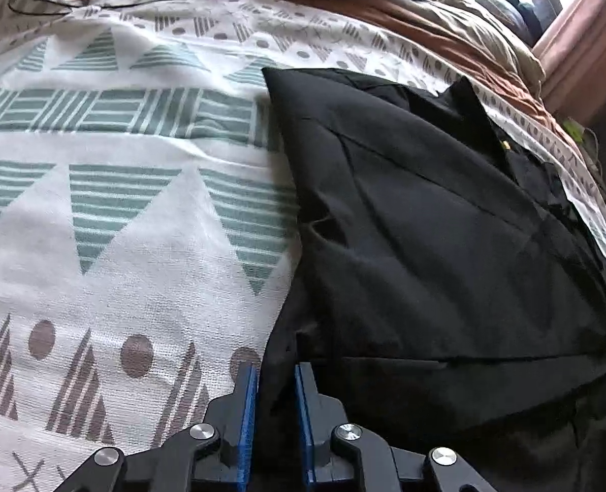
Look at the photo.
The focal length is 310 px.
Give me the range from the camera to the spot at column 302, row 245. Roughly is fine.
15 cm
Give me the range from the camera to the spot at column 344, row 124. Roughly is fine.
20 cm
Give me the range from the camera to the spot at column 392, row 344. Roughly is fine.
13 cm
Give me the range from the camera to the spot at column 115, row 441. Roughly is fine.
8 cm
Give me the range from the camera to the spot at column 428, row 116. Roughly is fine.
26 cm
